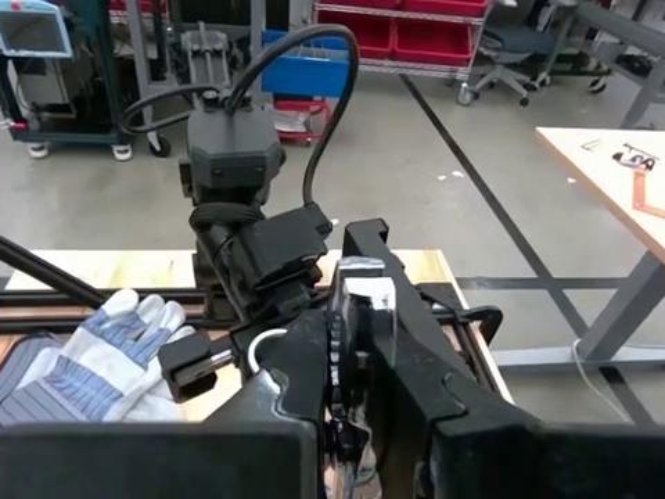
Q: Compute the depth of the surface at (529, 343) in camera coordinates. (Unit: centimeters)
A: Approximately 175.7 centimeters.
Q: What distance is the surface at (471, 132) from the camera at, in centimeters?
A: Approximately 311.5 centimeters.
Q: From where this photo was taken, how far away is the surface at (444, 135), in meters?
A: Approximately 3.041 meters.
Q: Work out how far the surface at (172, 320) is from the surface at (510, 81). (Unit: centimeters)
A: Approximately 362.4 centimeters.
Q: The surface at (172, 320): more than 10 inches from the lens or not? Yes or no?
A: Yes.
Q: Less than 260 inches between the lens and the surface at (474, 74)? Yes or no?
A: Yes.
